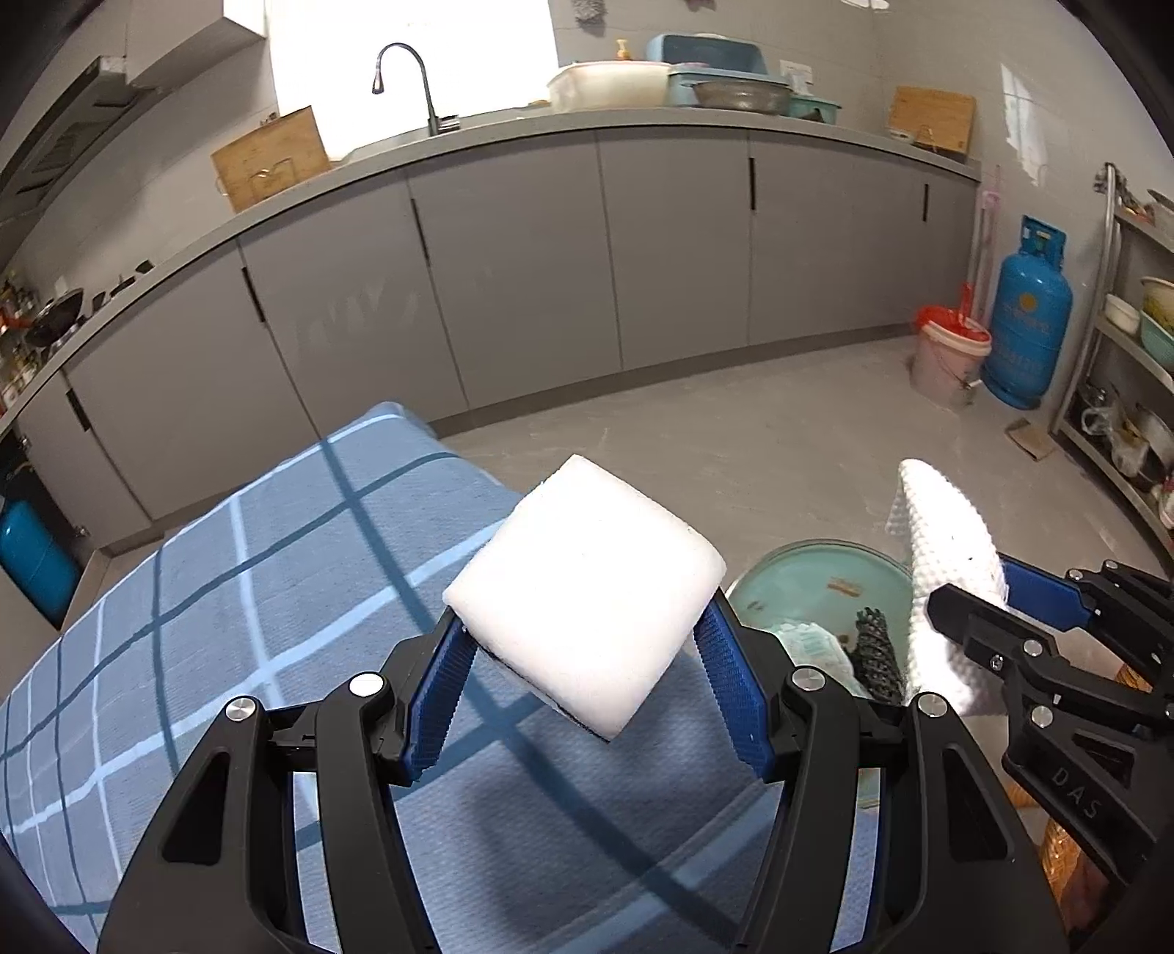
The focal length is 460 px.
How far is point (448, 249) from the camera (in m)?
0.88
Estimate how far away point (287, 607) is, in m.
0.24
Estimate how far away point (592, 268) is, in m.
1.00
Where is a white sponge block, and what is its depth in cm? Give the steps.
Pixel: (593, 584)
Opposite edges: (503, 523), (673, 656)
Span in pixels = sqrt((673 - 503)**2 + (656 - 523)**2) = 216 px
Physical span ~ 5.0 cm
Distance = focal length * physical span / span in pixels = 460 * 5.0 / 216 = 10.6 cm
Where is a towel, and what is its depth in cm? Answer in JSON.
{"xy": [939, 525], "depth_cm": 12.4}
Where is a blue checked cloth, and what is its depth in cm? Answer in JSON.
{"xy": [544, 836], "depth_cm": 14.0}
